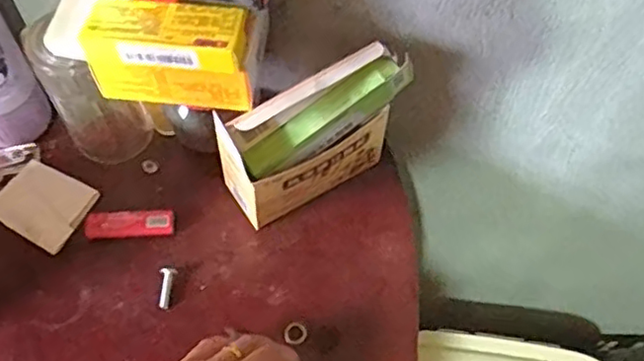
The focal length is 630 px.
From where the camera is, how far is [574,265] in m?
0.884

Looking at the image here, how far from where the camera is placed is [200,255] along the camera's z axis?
0.557m

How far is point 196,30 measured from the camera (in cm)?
43.6

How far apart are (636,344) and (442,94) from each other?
0.775 metres

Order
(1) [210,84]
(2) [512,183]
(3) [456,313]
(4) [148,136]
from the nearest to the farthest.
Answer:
(1) [210,84]
(4) [148,136]
(2) [512,183]
(3) [456,313]

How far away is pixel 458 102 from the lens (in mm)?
598

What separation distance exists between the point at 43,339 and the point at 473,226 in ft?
1.730

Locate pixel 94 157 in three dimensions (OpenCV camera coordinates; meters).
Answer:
(-0.220, -0.022, 0.606)

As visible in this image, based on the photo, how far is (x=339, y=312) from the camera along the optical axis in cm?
54.1

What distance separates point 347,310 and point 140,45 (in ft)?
0.902

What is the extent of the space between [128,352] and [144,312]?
0.035 meters

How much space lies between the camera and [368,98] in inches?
19.98

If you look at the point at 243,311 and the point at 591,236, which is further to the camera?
the point at 591,236

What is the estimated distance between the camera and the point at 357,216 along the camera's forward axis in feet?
1.917

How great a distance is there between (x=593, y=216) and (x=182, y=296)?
50.5 centimetres

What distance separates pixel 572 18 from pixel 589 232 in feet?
1.257

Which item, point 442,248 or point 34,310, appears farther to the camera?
point 442,248

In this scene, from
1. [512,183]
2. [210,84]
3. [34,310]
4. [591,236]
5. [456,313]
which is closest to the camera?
[210,84]

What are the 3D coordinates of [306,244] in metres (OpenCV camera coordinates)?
(-0.014, 0.058, 0.569)

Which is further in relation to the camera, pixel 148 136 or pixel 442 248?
pixel 442 248

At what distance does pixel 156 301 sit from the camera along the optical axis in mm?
532

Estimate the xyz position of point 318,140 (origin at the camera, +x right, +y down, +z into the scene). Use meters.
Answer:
(-0.003, -0.033, 0.516)

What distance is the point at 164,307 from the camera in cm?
53.1
